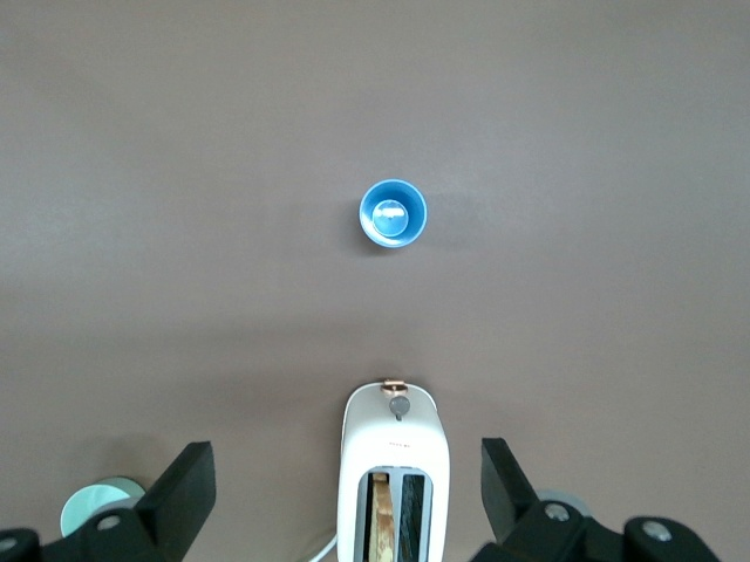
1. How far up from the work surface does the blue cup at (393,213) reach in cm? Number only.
5.0
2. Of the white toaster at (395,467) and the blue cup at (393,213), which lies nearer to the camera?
white toaster
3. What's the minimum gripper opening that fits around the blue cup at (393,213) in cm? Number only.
8.9
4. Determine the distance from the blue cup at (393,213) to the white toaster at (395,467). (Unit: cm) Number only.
33.3
